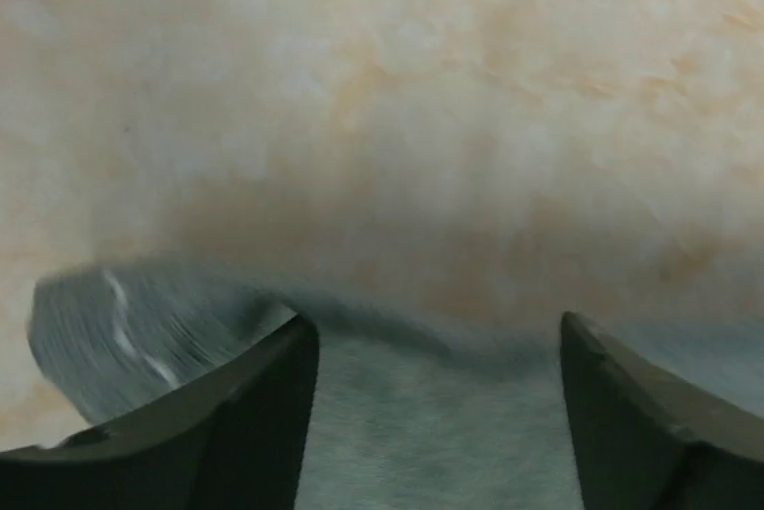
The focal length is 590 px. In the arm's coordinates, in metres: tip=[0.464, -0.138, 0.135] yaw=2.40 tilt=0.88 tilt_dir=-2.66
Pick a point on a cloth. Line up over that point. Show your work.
Cloth: at (440, 495)
Going straight down, the gripper lands at: (343, 284)
Error right in the image: about 0.046 m
Error up in the image: about -0.104 m
Image right, in the arm's axes = (cos(yaw), sin(yaw)) = (cos(2.40), sin(2.40)) = (-0.737, 0.675)
Image up, in the arm's axes = (-sin(yaw), cos(yaw)) = (-0.675, -0.737)
Move = error right * image right + error up * image up = 0.046 * (-0.737, 0.675) + (-0.104) * (-0.675, -0.737) = (0.036, 0.108) m
Target = tip + move = (0.464, -0.138) + (0.036, 0.108) = (0.500, -0.030) m
Length of the move = sqrt(0.036^2 + 0.108^2) = 0.114 m
Lined up to begin with (within 0.02 m)? 0.114 >= 0.02, so no
